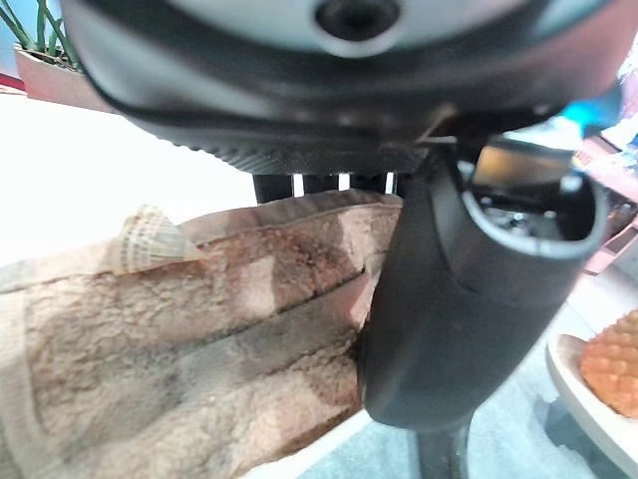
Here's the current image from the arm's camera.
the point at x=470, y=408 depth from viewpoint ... 8.1 cm
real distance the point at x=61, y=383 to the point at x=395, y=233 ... 9.3 cm
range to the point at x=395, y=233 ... 7.6 cm
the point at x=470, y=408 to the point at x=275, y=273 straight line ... 6.4 cm
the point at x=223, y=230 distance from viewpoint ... 8.6 cm
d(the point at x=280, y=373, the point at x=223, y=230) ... 4.5 cm
